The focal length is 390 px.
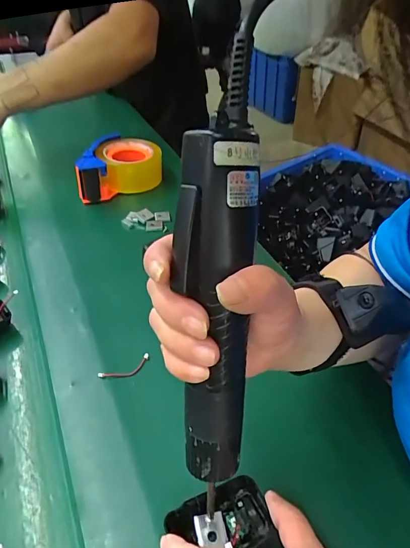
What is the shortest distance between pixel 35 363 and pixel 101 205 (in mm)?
280

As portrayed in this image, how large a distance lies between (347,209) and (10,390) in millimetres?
824

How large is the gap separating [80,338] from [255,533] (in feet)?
0.806

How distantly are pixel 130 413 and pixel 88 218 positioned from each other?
32.6 cm

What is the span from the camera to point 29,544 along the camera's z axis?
0.952 feet

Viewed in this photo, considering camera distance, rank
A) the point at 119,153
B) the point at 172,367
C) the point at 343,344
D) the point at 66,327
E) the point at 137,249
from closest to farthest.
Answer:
the point at 172,367
the point at 343,344
the point at 66,327
the point at 137,249
the point at 119,153

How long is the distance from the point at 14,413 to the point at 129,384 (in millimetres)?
107

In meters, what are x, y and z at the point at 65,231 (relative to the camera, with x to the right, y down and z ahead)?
(-0.199, -0.061, 0.560)

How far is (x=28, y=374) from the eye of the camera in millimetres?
392

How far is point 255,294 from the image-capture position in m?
0.182

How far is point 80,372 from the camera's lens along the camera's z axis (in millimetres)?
380

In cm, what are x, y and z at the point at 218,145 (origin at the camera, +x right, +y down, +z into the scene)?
(0.6, -5.6, 17.2)

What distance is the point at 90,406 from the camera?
0.358 m

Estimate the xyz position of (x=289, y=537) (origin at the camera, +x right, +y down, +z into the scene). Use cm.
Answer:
(5.2, 16.2, 24.2)

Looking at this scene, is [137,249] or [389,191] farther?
[389,191]

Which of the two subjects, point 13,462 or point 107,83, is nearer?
point 13,462

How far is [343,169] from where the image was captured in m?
1.069

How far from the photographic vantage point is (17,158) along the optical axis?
799 mm

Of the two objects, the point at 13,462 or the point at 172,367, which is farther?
the point at 13,462

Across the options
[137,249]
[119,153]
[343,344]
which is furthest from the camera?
[119,153]

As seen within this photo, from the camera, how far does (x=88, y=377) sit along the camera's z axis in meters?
0.377

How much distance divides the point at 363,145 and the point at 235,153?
8.216 ft

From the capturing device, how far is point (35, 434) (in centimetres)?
34.6
